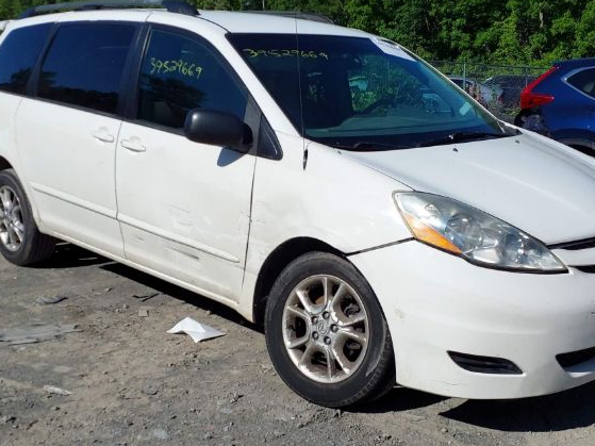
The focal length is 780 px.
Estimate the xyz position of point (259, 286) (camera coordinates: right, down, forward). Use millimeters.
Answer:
(-194, 325, 3934)

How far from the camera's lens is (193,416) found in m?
3.59

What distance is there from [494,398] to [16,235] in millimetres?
3968

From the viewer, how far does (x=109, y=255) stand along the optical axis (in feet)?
16.3

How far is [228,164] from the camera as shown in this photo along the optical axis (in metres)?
4.00

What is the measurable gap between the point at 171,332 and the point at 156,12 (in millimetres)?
1961

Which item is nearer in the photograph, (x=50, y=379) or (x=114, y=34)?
(x=50, y=379)

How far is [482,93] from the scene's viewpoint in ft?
57.0

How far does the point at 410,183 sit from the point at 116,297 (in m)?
2.58

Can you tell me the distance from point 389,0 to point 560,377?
2316 inches

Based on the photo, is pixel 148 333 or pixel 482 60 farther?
pixel 482 60

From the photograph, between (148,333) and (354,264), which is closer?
(354,264)

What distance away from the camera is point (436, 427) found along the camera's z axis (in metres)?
3.55

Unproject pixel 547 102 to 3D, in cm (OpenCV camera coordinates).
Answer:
(256, -123, 793)

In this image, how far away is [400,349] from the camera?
10.9 feet

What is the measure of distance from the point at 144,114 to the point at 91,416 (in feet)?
5.96

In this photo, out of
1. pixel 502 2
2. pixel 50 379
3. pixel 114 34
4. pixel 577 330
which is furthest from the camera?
pixel 502 2

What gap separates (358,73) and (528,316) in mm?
1989

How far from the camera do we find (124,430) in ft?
11.3

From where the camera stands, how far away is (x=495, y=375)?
3245 millimetres

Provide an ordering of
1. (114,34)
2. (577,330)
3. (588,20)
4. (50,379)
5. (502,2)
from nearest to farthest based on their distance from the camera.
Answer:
(577,330), (50,379), (114,34), (588,20), (502,2)

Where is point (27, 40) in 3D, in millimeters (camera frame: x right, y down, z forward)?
(-1986, -1336, 5748)

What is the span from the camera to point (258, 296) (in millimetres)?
3970
